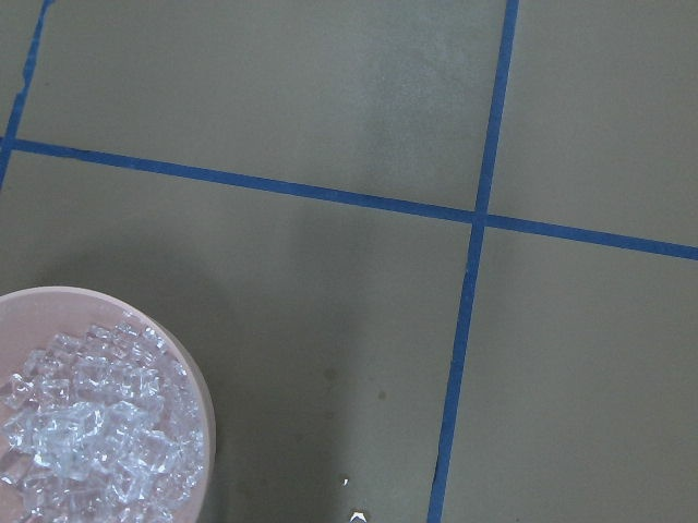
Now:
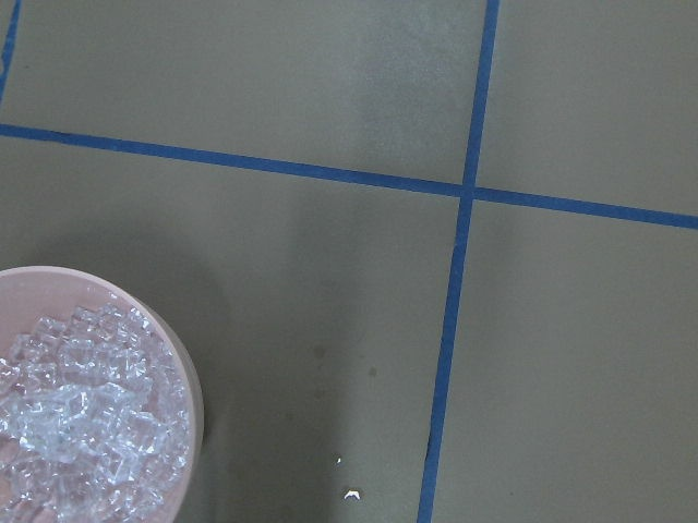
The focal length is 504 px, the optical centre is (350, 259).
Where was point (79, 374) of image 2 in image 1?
[92, 391]
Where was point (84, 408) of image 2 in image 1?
[97, 425]
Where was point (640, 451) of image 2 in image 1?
[646, 481]
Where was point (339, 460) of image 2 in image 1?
[346, 481]
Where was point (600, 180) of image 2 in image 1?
[610, 210]
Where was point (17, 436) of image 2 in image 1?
[31, 452]
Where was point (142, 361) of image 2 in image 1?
[155, 379]
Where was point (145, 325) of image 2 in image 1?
[160, 344]
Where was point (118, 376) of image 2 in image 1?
[131, 394]
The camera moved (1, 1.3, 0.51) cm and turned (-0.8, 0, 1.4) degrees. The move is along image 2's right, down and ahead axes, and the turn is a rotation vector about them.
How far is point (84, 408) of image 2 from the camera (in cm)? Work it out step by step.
Same point in image 1: (97, 425)
Lens distortion: small
Without the rotation = (97, 425) rotated by (0.8, 0, -1.4) degrees = (102, 423)
Disparity in x = 102 - 84 = 18 px
Pixels from centre = 102 - 350 = -248 px
Depth = (focal length · move right - pixels from centre · move ahead) / disparity = (504 · 1 - (-248) · 0.51) / 18 = (504 - (-126.48)) / 18 = 630.48 / 18 = 35.0 cm
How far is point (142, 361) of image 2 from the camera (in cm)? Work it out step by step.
Same point in image 1: (155, 379)
Lens distortion: small
Without the rotation = (155, 379) rotated by (0.8, 0, -1.4) degrees = (159, 376)
Disparity in x = 159 - 142 = 17 px
Pixels from centre = 159 - 350 = -191 px
Depth = (focal length · move right - pixels from centre · move ahead) / disparity = (504 · 1 - (-191) · 0.51) / 17 = (504 - (-97.41)) / 17 = 601.41 / 17 = 35.4 cm
